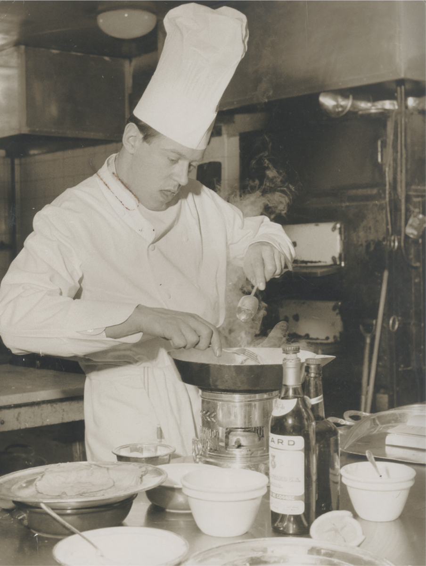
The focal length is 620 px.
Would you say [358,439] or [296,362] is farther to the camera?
[358,439]

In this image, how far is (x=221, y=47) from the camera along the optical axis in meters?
1.98

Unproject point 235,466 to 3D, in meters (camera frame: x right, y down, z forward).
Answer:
(0.05, 0.40, 1.34)

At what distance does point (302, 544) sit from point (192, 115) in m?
1.41

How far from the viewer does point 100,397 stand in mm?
2016

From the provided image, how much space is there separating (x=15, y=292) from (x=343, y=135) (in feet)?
7.27

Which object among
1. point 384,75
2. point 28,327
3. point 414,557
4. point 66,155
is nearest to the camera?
point 414,557

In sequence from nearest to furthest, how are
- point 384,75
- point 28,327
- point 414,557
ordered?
point 414,557, point 28,327, point 384,75

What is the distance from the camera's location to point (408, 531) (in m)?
1.06

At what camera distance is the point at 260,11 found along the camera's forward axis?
3686mm

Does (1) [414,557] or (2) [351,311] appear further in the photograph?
(2) [351,311]

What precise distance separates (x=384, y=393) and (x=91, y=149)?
2.50 m

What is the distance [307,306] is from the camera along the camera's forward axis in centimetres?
350

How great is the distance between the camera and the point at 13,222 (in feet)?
14.5

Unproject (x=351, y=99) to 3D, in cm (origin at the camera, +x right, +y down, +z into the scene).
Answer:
(73, -97, 327)

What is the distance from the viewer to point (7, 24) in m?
3.73

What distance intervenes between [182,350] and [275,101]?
2420 mm

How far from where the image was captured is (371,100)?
127 inches

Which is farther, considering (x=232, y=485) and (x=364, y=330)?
(x=364, y=330)

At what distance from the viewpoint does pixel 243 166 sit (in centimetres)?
367

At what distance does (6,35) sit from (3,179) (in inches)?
39.7

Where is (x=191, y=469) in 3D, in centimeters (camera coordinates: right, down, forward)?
(-4, 37, 124)

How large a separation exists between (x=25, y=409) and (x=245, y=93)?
2167 millimetres
